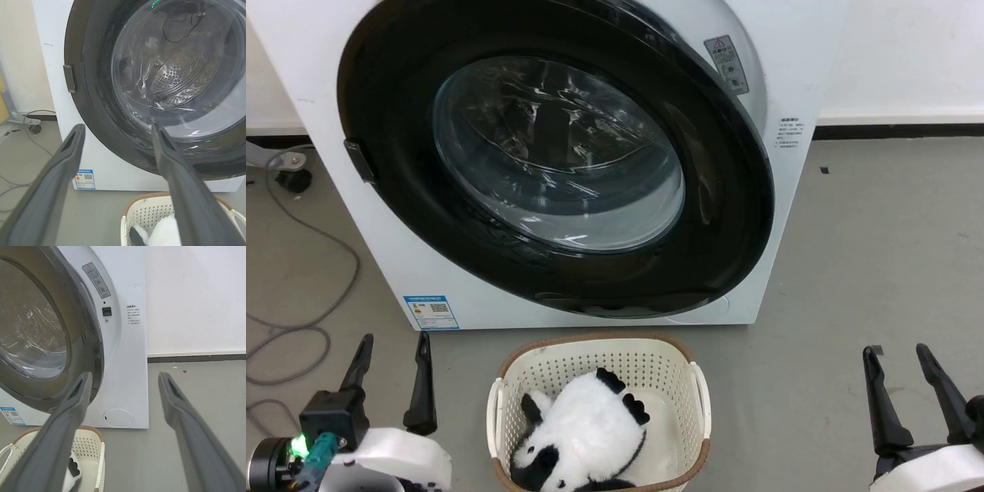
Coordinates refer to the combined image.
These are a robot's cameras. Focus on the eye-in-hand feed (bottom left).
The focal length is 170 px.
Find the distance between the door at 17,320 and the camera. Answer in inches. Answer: About 19.7 inches.
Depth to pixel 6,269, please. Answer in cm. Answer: Looks like 39.3 centimetres.
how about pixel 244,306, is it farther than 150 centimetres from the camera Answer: no
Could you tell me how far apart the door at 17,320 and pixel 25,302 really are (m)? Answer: 0.073 metres or so.
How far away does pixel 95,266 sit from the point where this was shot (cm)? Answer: Estimated at 37.3 centimetres.
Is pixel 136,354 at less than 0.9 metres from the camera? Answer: yes
